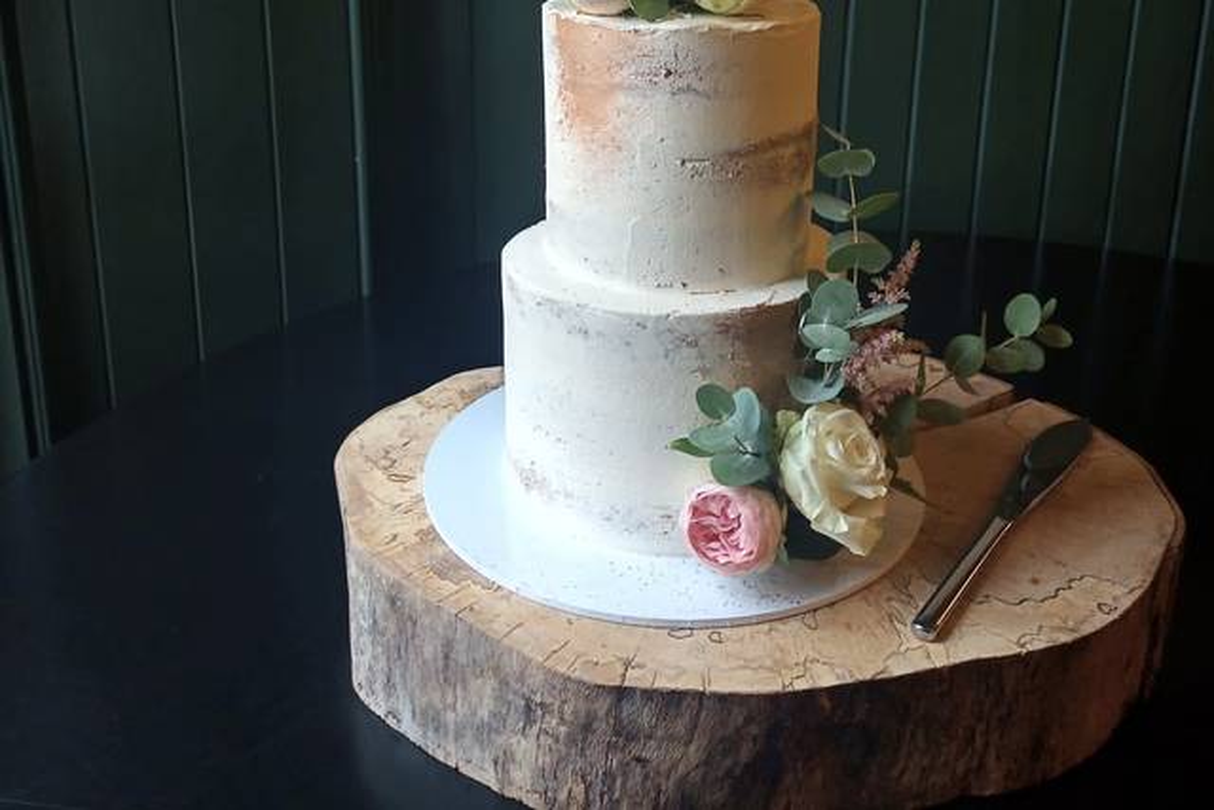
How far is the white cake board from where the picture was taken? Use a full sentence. Looking through the camera, the white cake board is about 1.40 m away.
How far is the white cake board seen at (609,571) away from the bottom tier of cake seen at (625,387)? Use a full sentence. The actual distance between the white cake board seen at (609,571) and the bottom tier of cake seen at (625,387) is close to 0.11 m.
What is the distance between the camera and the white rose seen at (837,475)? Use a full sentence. The distance between the camera and the white rose seen at (837,475) comes out to 1.33 m.
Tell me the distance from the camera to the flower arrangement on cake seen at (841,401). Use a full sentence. The image puts the flower arrangement on cake seen at (841,401) at a depth of 1.39 m.
